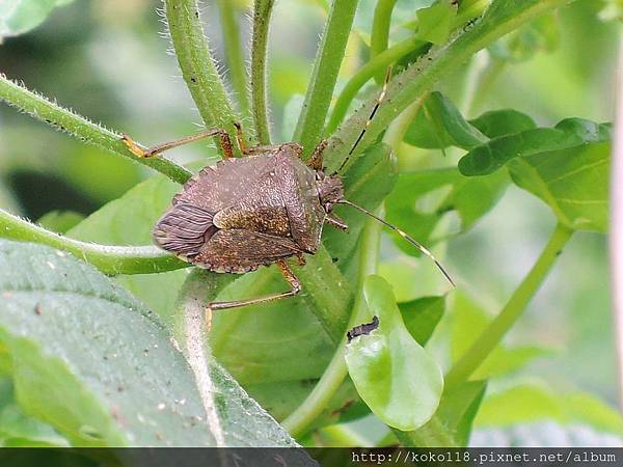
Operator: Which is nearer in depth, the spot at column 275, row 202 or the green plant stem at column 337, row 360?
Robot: the green plant stem at column 337, row 360
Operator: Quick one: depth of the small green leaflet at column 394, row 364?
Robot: around 4.2 inches
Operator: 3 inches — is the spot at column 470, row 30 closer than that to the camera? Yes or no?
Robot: no
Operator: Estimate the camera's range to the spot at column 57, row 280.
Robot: around 3.9 inches
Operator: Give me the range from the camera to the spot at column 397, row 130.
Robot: around 4.9 inches
